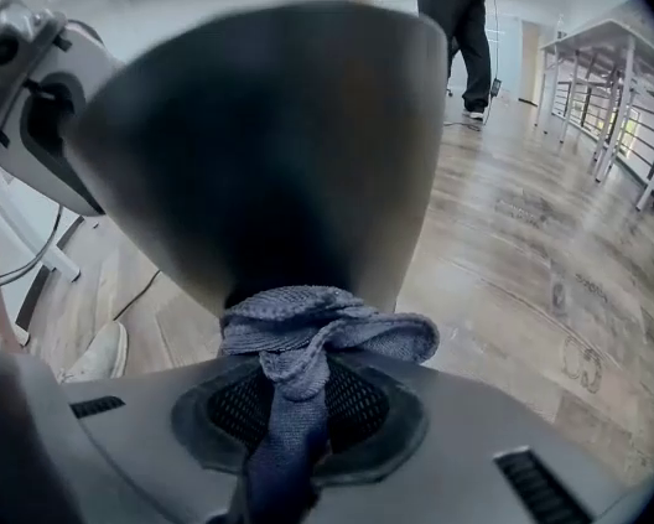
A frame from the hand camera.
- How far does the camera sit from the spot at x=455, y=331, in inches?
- Looks like 8.0 inches.
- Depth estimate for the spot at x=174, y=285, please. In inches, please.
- Maybe 12.1 inches.
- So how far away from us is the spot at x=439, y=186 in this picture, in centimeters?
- That's 40.9 centimeters.
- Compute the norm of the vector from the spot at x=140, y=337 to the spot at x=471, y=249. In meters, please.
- Just about 0.603 meters.
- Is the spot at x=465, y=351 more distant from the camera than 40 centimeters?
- no
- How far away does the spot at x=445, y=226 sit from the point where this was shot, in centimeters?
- I'd say 31.9 centimeters.
